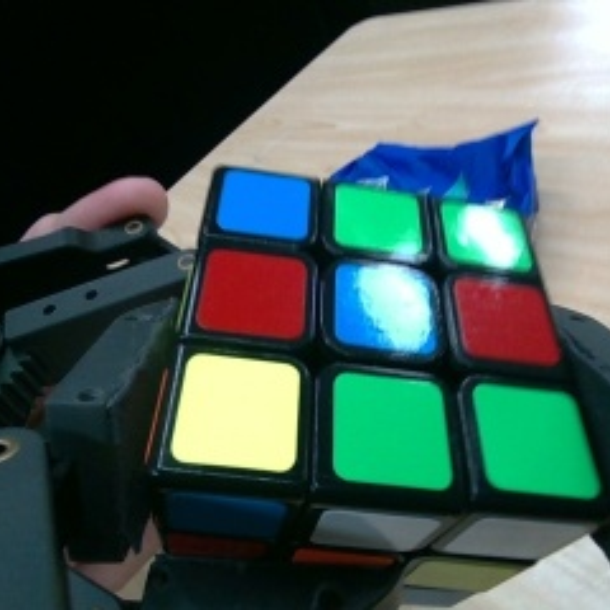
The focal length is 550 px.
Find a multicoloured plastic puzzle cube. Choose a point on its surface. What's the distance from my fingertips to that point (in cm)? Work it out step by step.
Where the fingertips would meet: pixel (346, 337), depth ≈ 11.2 cm
Multicoloured plastic puzzle cube: pixel (369, 438), depth ≈ 6.9 cm
Forward = object depth - fingertip depth = 6.9 - 11.2 = -4.3 cm
Right of the fingertips ≈ 0.0 cm
Down from the fingertips ≈ 1.0 cm
Straight-line distance = √(forward² + right² + down²) = √((-4.3)² + 0.0² + 1.0²) = 4.4 cm
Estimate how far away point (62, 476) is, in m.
0.063
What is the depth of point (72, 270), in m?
0.135
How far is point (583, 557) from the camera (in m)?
0.179
